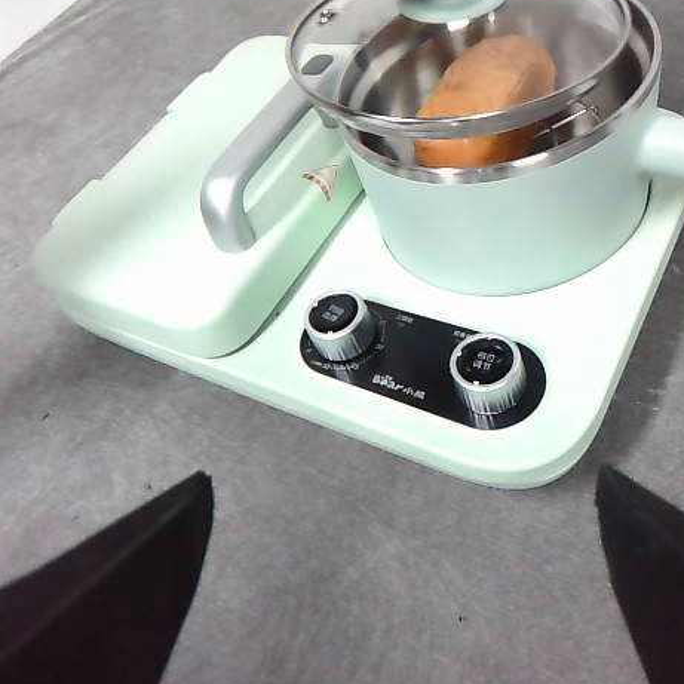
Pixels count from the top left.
- If the frame stays fixed, which way must the picture move to put the steamer near [511, 199] in the centre, right or left?
- Left
- Swiping the steamer near [511, 199] away from the gripper: right or left, from the camera's view?
- Right
- For a person standing where the camera is and facing the same way, which hand, left or right, is nearer to the potato near [485, 92]?
- Right
- Because of the hovering lid near [457, 48], which side of the frame is the safe lane, right or left?
- Left
